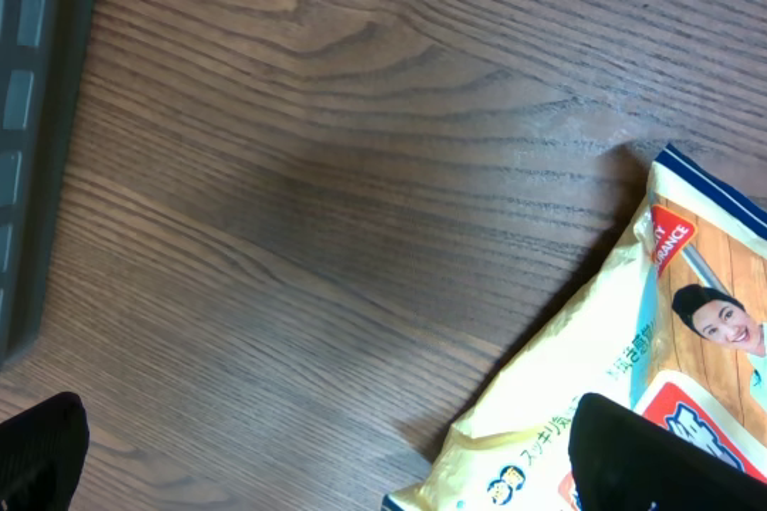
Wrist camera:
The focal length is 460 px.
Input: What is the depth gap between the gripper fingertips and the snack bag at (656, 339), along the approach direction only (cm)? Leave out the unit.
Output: 7.8
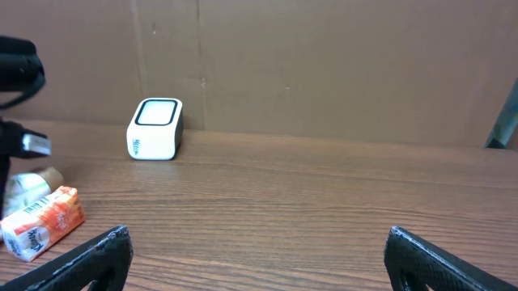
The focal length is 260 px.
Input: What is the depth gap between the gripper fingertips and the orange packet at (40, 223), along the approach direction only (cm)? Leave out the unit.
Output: 15.5
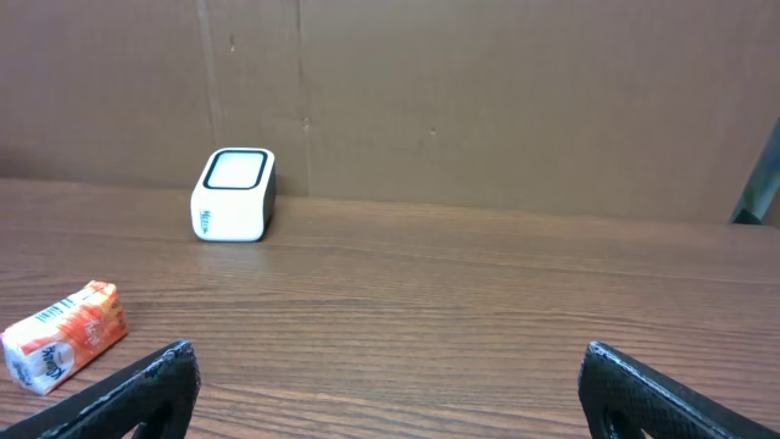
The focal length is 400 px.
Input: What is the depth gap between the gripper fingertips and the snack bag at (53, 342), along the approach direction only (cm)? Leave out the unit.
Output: 15.0
